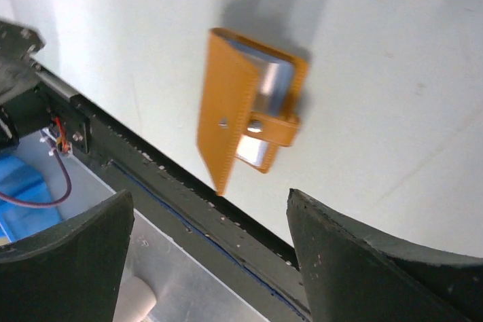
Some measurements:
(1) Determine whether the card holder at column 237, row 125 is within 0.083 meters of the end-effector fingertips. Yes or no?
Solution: yes
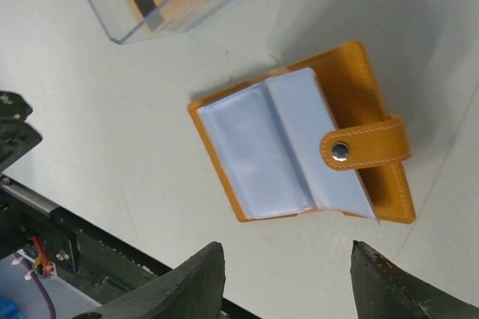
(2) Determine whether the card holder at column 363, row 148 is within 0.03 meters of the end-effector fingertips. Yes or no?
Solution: no
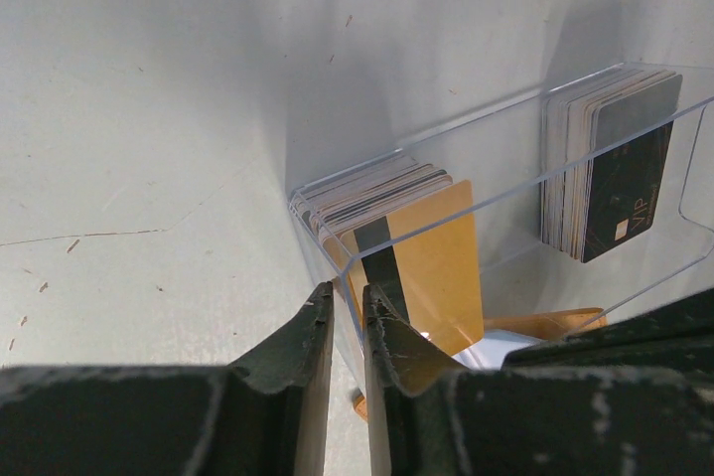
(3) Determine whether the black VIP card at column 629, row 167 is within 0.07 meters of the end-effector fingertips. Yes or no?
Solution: no
